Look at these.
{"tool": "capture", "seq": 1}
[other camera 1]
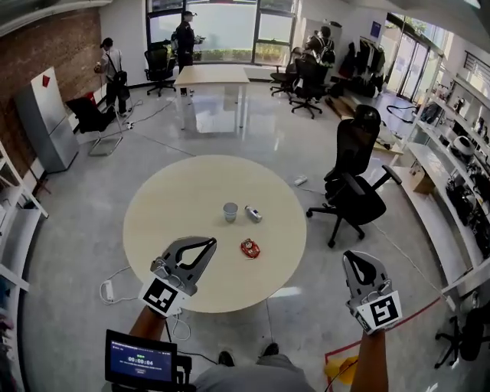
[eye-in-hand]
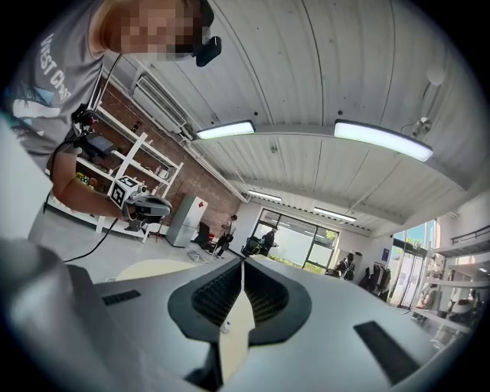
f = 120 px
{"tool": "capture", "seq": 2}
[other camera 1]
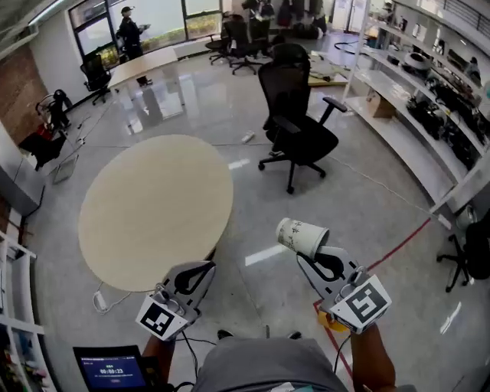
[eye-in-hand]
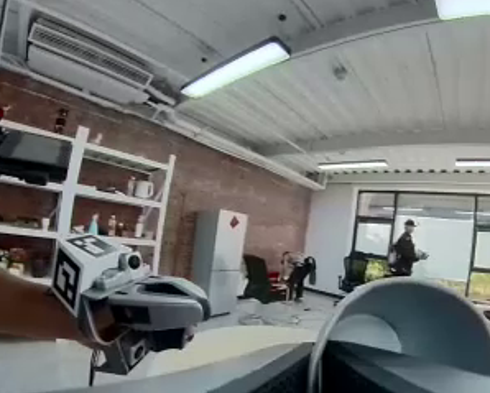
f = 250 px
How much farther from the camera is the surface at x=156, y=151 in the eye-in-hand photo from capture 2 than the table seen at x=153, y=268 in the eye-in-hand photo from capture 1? 10.0 feet
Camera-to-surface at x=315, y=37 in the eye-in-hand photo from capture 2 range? around 5.9 feet
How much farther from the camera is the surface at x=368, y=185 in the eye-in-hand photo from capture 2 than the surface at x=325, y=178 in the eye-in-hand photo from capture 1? 9.4 feet
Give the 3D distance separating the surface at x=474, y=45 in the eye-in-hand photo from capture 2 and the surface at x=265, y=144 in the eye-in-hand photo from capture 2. around 12.7 feet
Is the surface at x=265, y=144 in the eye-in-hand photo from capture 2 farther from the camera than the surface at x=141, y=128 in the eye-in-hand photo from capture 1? yes
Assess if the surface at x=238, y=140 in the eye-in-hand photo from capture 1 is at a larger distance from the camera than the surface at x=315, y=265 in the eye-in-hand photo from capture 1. no
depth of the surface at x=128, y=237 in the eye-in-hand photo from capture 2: around 9.0 feet
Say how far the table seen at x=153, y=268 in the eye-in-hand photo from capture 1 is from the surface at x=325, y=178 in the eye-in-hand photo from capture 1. around 10.9 feet
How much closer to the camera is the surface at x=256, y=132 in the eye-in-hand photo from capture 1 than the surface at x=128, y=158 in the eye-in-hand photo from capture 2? 3.2 feet
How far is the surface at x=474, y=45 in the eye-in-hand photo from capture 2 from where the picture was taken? around 4.3 feet
